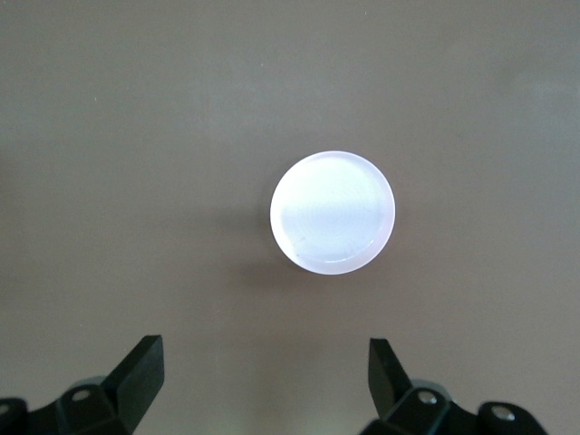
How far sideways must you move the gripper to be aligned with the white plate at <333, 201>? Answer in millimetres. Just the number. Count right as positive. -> +76
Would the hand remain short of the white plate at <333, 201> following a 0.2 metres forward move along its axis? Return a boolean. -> True
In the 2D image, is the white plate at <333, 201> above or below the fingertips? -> Above
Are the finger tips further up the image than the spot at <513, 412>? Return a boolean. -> True
